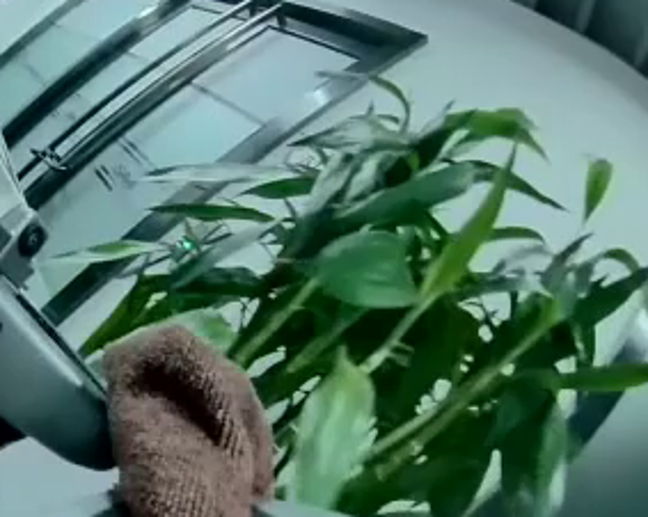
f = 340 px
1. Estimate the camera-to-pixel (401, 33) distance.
roughly 56 inches
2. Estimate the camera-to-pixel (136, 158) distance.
roughly 52 inches
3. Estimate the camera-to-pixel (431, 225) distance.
roughly 15 inches
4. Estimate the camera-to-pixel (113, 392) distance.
roughly 3 inches
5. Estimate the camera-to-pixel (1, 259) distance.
roughly 4 inches
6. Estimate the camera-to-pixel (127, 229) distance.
roughly 45 inches
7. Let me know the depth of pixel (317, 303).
roughly 15 inches
